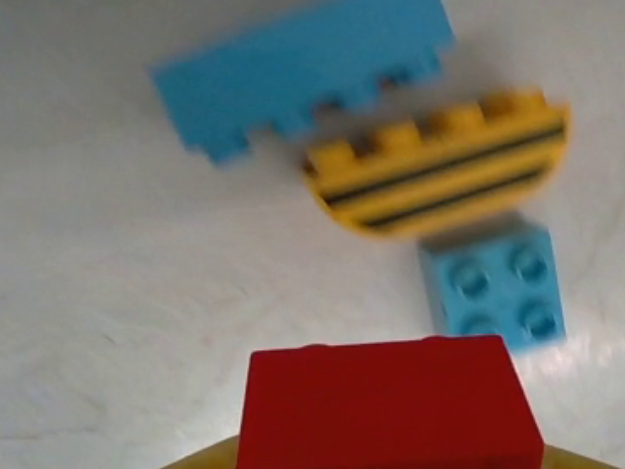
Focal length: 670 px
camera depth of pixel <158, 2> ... 17 centimeters
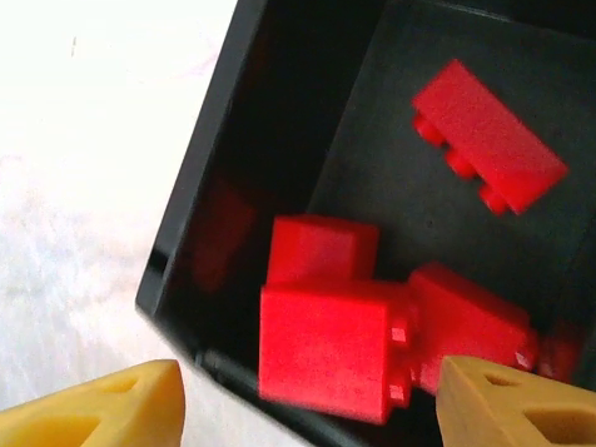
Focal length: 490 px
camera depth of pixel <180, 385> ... 9 centimeters
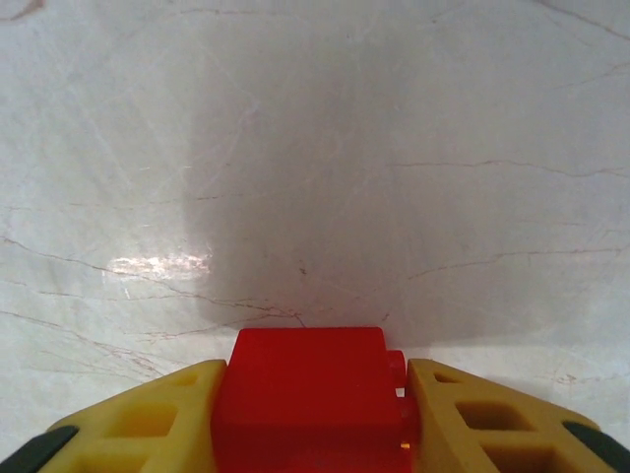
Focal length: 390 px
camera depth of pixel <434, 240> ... 9 centimeters
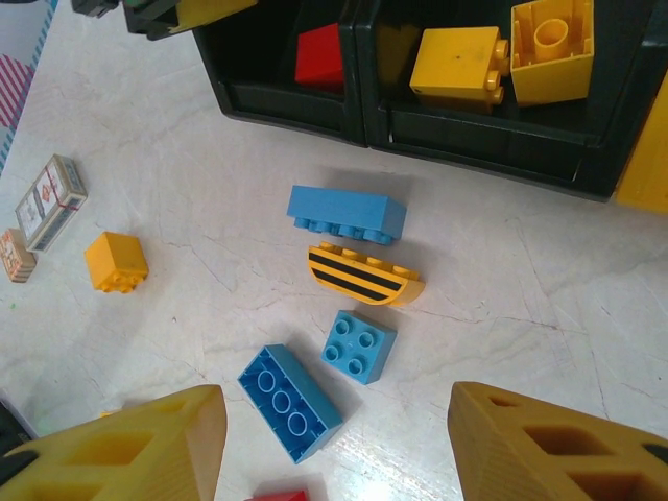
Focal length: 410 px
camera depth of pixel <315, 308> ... 27 centimeters
